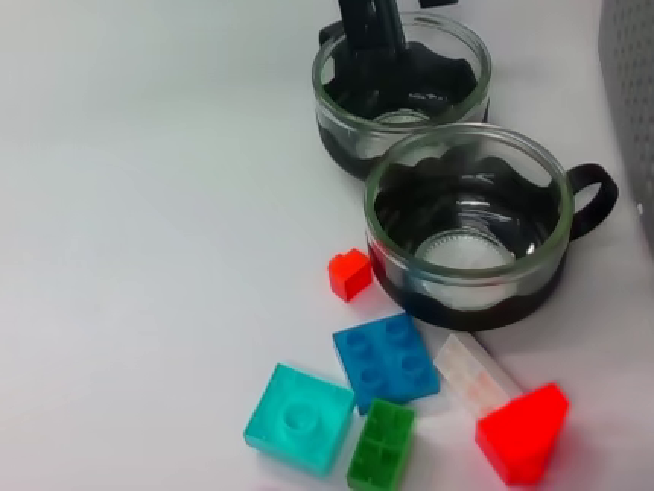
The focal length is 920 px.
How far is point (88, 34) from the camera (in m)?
0.537
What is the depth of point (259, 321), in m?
0.379
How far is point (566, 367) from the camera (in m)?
0.341
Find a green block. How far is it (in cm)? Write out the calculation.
Position in the image: (379, 458)
Edge pixels: (359, 442), (405, 457)
Size in the image = sqrt((405 - 359)**2 + (457 - 442)**2) = 48 px
Physical size ~ 1.6 cm
Depth = focal length * physical size / size in the image = 920 * 1.6 / 48 = 30.7 cm
